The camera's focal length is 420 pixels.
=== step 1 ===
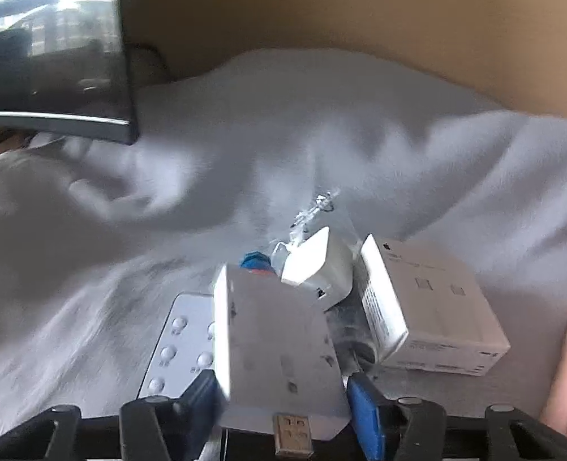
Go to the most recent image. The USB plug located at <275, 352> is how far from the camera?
about 14.1 centimetres
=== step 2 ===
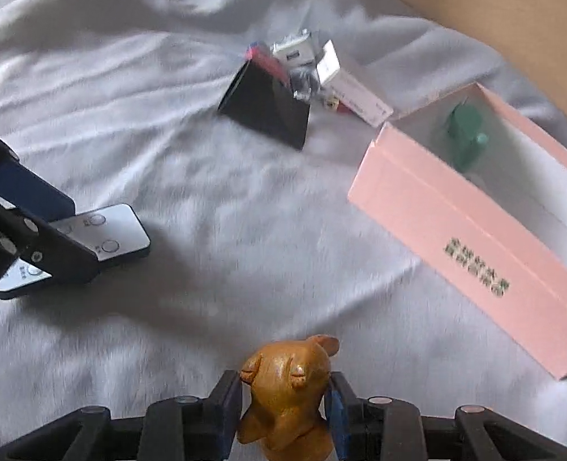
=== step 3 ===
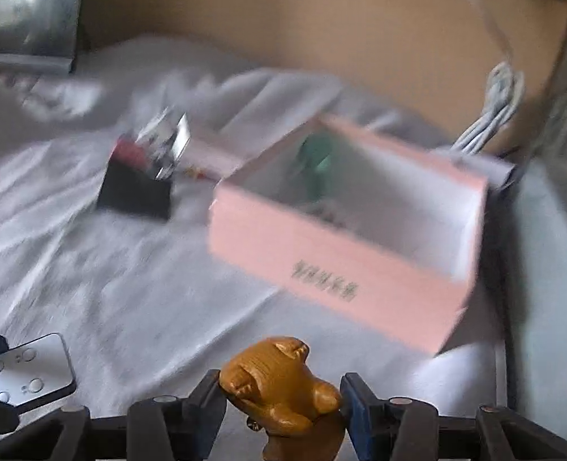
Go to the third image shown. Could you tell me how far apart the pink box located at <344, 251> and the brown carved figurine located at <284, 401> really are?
about 17.8 centimetres
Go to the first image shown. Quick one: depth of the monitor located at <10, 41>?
about 30.6 centimetres
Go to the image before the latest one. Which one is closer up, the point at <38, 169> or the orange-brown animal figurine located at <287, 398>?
the orange-brown animal figurine located at <287, 398>
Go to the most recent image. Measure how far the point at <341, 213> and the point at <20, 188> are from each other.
about 32.9 centimetres
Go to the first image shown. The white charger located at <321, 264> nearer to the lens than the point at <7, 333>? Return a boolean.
true
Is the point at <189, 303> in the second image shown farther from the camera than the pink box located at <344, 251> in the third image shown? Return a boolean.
false
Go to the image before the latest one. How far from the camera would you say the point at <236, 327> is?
about 20.1 centimetres
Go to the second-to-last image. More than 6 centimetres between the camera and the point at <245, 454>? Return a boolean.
true
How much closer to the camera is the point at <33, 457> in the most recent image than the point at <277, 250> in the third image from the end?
22.2 centimetres
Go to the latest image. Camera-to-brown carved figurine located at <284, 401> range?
about 11.4 centimetres
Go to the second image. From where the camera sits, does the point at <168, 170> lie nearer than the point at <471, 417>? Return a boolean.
false
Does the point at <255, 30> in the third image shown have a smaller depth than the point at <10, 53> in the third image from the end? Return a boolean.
false
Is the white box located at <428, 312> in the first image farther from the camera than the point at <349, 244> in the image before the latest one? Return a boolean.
false
